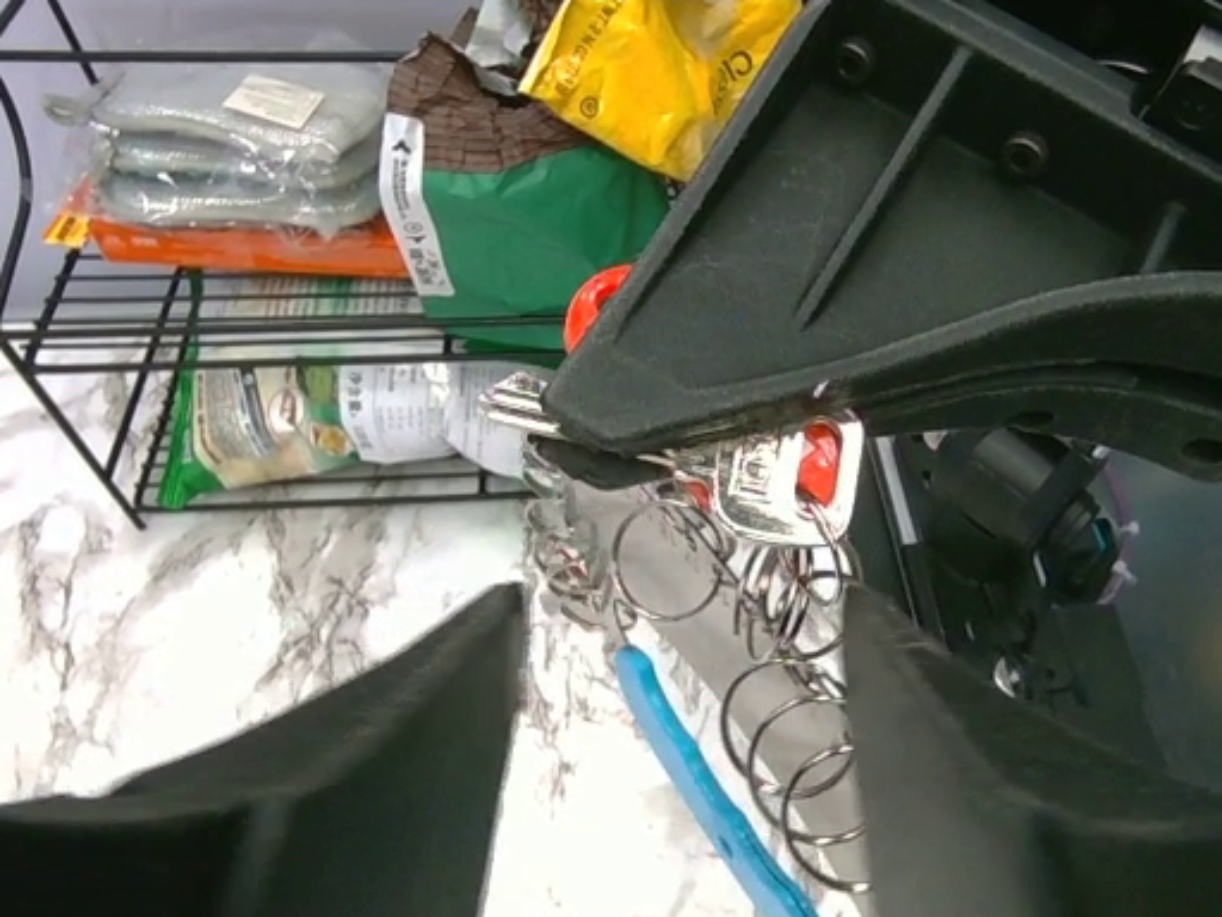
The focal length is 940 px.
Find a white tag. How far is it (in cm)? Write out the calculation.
Position in the image: (270, 99)
Edges: (236, 90), (315, 112)
Apparent size = sqrt((315 - 236)**2 + (112 - 90)**2) = 82 px
Real size ~ 4.1 cm
Depth = focal length * real size / apparent size = 940 * 4.1 / 82 = 47.0 cm
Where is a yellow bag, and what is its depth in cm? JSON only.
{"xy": [679, 8], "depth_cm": 42.9}
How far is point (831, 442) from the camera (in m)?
0.13
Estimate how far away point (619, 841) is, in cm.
50.5
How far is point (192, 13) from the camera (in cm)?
53.0
